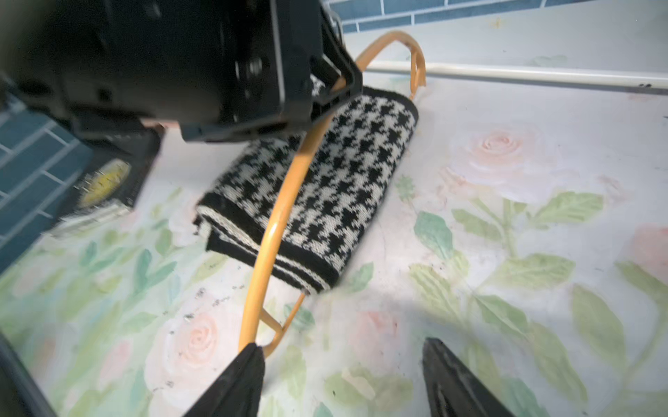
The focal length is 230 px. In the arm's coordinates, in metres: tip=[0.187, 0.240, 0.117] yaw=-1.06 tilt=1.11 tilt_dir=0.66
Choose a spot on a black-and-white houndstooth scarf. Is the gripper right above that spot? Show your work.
Black-and-white houndstooth scarf: at (358, 155)
Where the gripper would land: (379, 373)
Error right in the picture ≈ 0.002 m
Error up in the picture ≈ 0.184 m
Picture right, in the arm's axes = (cos(yaw), sin(yaw)) = (cos(-1.06), sin(-1.06)) = (0.489, -0.872)
Picture up, in the arm's axes = (-sin(yaw), cos(yaw)) = (0.872, 0.489)
Move = error right · picture right + error up · picture up = 0.002 · (0.489, -0.872) + 0.184 · (0.872, 0.489) = (0.161, 0.088) m
Goal = tip + move = (0.187, 0.240) + (0.161, 0.088) = (0.348, 0.328) m
Distance to move = √(0.161² + 0.088²) = 0.183 m
Lined up (within 0.02 m)? 0.183 ≥ 0.02, so no
